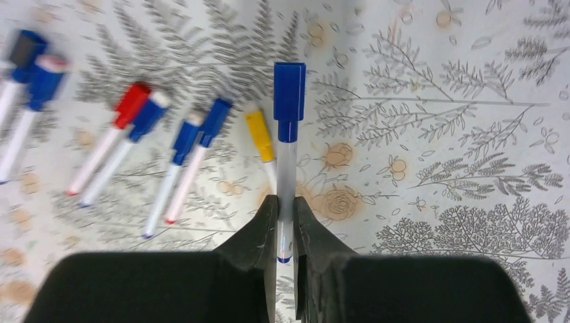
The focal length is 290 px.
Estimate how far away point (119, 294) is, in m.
0.031
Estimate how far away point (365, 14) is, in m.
0.177
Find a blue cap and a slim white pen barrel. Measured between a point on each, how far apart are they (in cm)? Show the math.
Blue cap: pixel (290, 72), depth ≈ 11.7 cm
Slim white pen barrel: pixel (105, 142), depth ≈ 20.0 cm
Offset in the image plane ≈ 12.9 cm
Depth offset = 20.0 − 11.7 = 8.3 cm
Total distance = √(offset in the image plane² + depth offset²) = √(12.9² + 8.3²) = 15.3 cm
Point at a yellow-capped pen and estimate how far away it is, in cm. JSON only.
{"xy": [254, 114], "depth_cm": 18.6}
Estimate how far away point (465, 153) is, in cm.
20.7
